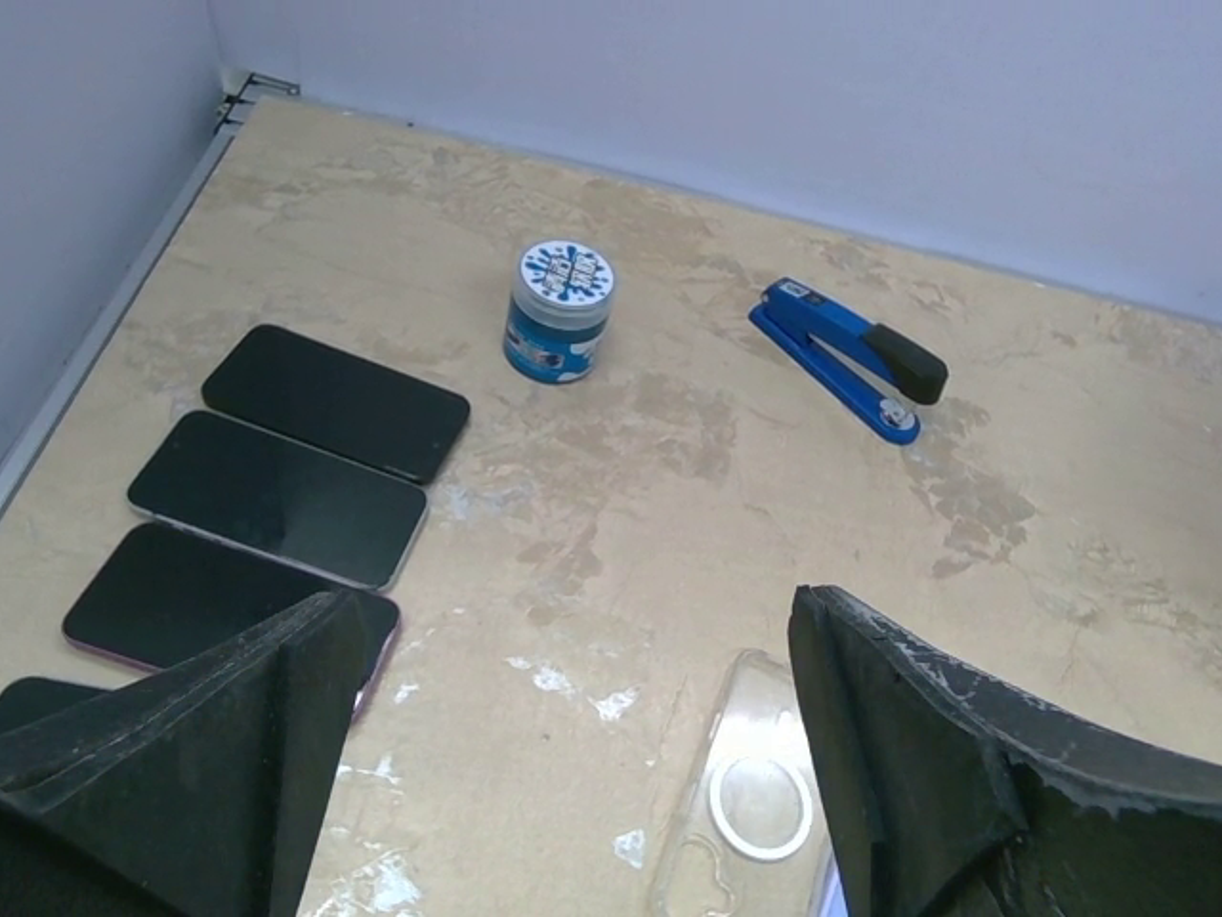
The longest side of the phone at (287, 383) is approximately 14.5 centimeters.
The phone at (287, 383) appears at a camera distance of 48.7 centimeters.
